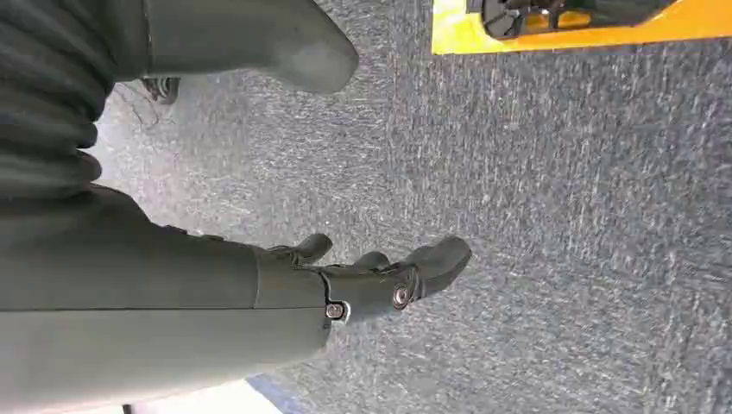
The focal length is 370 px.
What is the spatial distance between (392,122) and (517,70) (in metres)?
0.22

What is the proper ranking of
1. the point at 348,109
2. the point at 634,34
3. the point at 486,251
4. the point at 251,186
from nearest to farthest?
the point at 634,34 → the point at 486,251 → the point at 348,109 → the point at 251,186

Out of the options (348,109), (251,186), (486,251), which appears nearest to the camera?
(486,251)

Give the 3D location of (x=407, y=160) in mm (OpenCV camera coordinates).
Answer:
(70, -84, 646)

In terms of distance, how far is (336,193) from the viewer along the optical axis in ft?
2.52

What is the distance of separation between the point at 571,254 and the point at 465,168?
7.56 inches

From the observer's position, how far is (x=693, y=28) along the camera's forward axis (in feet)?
1.28

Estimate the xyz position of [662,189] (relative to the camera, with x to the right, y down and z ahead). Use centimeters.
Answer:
(34.7, -2.4, 43.3)

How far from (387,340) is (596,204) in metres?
0.47

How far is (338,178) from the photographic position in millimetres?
758

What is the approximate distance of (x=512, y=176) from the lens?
1.769 feet

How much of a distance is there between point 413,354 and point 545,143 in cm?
45.5

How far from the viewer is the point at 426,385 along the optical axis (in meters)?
0.71

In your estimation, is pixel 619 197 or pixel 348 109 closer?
pixel 619 197

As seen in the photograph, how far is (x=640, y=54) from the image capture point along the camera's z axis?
423 mm

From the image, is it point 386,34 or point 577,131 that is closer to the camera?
point 577,131

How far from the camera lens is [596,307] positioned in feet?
1.63

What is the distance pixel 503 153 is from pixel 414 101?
17.0 centimetres

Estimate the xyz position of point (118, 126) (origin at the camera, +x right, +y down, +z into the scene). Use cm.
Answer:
(-100.6, -33.9, 150.2)

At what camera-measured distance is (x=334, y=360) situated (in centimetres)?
88.3

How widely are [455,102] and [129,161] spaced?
1425mm

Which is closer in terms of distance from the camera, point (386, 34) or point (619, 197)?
point (619, 197)

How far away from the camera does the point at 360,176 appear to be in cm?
71.9
